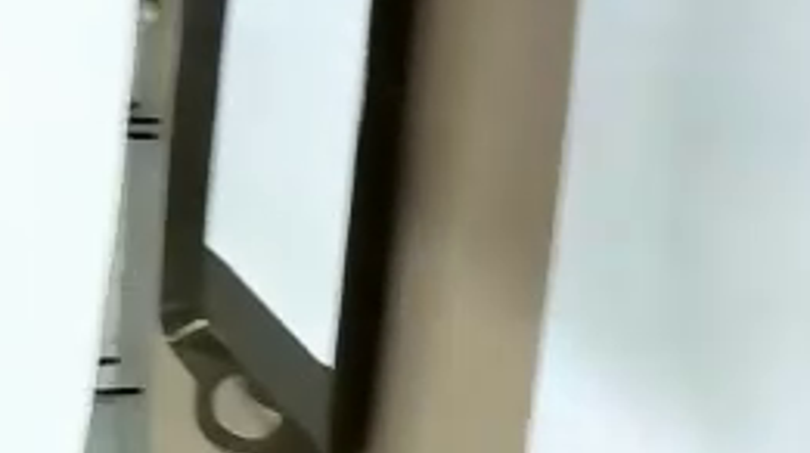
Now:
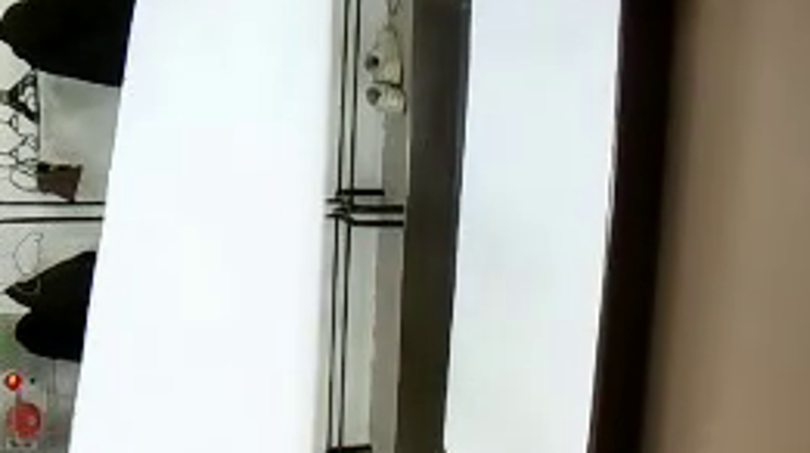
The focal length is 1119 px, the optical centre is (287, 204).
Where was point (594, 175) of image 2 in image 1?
out of view
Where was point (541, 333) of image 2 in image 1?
[302, 108]
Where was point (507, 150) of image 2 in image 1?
out of view
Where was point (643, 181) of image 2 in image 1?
out of view
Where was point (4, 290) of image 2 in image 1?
out of view
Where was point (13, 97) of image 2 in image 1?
out of view
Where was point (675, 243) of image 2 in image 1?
out of view
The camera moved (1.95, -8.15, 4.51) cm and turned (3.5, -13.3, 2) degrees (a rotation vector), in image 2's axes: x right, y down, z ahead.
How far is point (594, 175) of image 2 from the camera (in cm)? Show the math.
In image 1: out of view, so can't triangulate
Depth by eye ≈ 48.0 cm
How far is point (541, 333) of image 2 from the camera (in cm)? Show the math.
In image 1: (302, 108)
Lens distortion: small
Without the rotation = (302, 108) rotated by (-3.5, 13.3, -2) degrees = (565, 170)
Shift in y = 170 − 333 = -163 px
Pixels from centre = 170 − 204 = -34 px
Depth = (focal length × move down − pixels from centre × move ahead) / shift = (1119 × (-8.15) − (-34) × 4.51) / (-163) = (-9119.85 − (-153.34)) / (-163) = -8966.51 / (-163) = 55.0 cm
